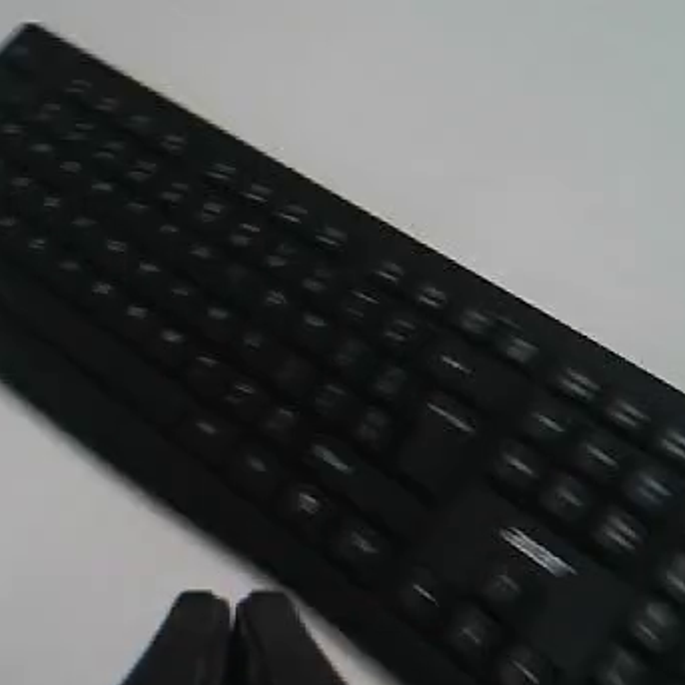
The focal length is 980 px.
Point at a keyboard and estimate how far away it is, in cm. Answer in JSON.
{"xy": [604, 578], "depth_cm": 32.1}
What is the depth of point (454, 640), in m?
0.32
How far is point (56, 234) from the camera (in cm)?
41.2
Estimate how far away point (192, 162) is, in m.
0.41
